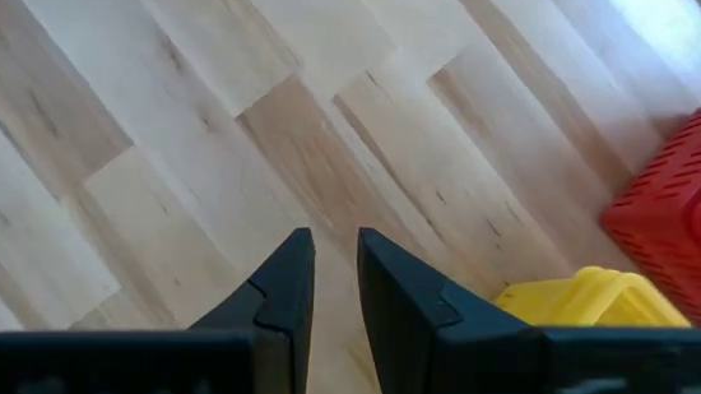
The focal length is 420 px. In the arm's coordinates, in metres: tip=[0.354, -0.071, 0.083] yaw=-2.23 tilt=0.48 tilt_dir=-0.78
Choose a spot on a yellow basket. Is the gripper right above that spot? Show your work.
Yellow basket: pixel (606, 299)
Spot straight below the gripper: (310, 236)
Offset right in the picture: about 0.092 m
Offset up in the picture: about -0.020 m
Picture right, in the arm's axes = (cos(yaw), sin(yaw)) = (cos(-2.23), sin(-2.23)) = (-0.612, -0.790)
Picture up, in the arm's axes = (-sin(yaw), cos(yaw)) = (0.790, -0.612)
Move = offset right * picture right + offset up * picture up = 0.092 * (-0.612, -0.790) + (-0.020) * (0.790, -0.612) = (-0.072, -0.060) m
Goal = tip + move = (0.354, -0.071) + (-0.072, -0.060) = (0.282, -0.131) m
Distance to move = sqrt((-0.072)^2 + (-0.060)^2) = 0.094 m
Lined up (within 0.02 m)? 0.094 >= 0.02, so no
